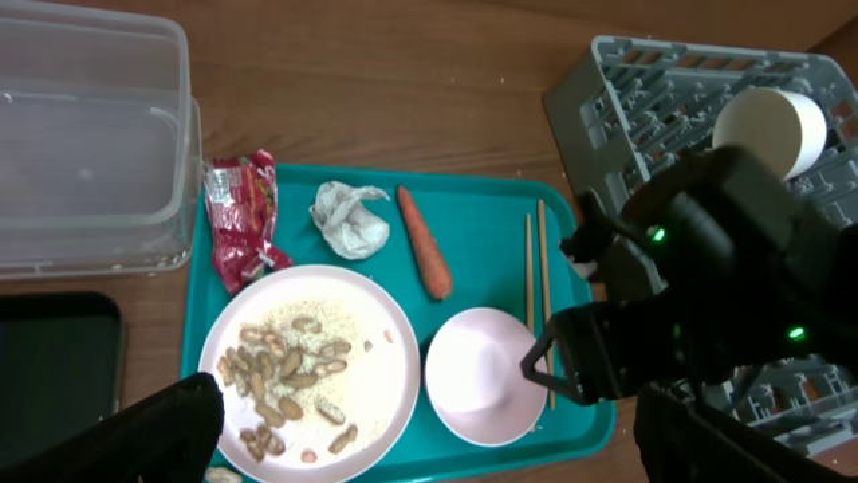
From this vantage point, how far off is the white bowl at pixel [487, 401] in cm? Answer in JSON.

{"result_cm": 42.1}

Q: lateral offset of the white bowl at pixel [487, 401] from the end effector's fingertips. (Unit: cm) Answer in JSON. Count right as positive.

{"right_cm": 5.5}

